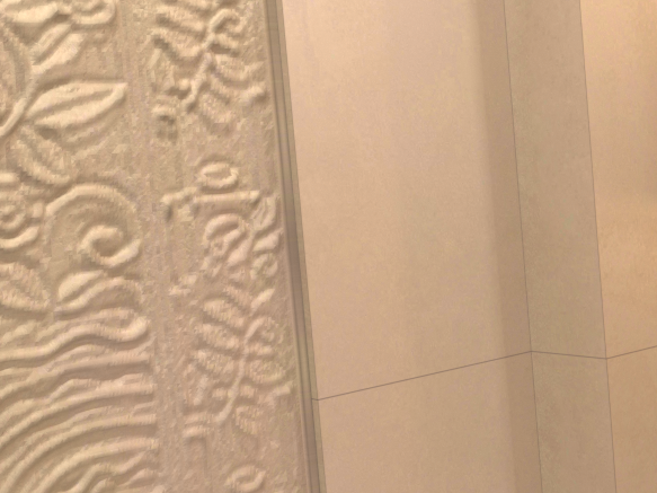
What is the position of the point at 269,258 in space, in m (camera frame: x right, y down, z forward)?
(-0.08, 0.02, 1.37)

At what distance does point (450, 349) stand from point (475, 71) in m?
0.43

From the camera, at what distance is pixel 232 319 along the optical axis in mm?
1334

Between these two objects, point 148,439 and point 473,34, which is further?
point 473,34

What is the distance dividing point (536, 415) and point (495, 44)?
600 millimetres

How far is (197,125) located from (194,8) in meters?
0.15

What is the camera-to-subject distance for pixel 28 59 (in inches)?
46.6

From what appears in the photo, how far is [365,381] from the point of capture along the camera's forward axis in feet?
4.69

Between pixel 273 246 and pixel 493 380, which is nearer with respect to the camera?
pixel 273 246

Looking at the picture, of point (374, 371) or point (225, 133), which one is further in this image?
point (374, 371)

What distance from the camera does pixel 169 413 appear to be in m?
1.28

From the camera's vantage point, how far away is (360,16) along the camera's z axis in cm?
143

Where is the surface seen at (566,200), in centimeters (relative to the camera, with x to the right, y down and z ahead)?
(36, -7, 154)

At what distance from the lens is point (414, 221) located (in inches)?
58.5

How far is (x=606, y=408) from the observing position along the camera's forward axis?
4.96ft

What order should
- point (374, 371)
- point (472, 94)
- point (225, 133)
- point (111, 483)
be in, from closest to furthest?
point (111, 483), point (225, 133), point (374, 371), point (472, 94)

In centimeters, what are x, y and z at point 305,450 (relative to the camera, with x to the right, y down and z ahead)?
(-3, 29, 139)

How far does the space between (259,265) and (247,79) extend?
0.25 meters

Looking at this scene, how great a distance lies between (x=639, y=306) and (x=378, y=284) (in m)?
0.42

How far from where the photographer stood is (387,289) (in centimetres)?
145

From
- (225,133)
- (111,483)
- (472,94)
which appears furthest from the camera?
(472,94)

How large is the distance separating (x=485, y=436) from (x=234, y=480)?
0.44m

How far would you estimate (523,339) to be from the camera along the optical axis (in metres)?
1.62
